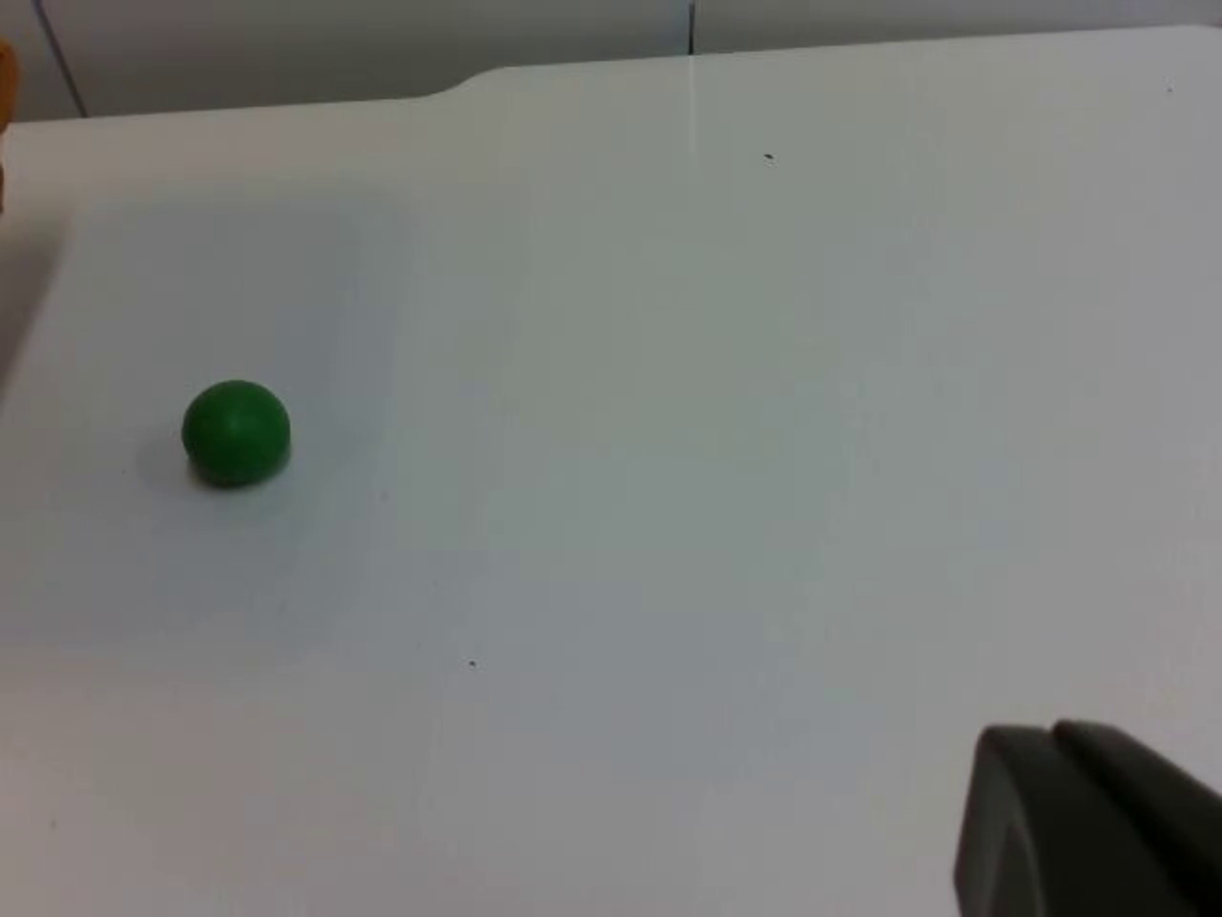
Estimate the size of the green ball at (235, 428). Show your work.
Physical span: about 4.5 cm
Edge pixels: (235, 381), (235, 486)
Span in the image = 486 - 381 = 105 px
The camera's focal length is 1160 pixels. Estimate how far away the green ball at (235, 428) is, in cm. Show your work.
Distance = focal length * physical span / span in the image = 1160 * 4.5 / 105 = 49.7 cm
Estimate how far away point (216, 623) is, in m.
0.467
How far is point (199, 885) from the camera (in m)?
0.397
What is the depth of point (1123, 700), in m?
0.436
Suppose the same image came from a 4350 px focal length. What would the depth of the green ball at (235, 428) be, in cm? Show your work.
Distance = focal length * physical span / span in the image = 4350 * 4.5 / 105 = 186.4 cm
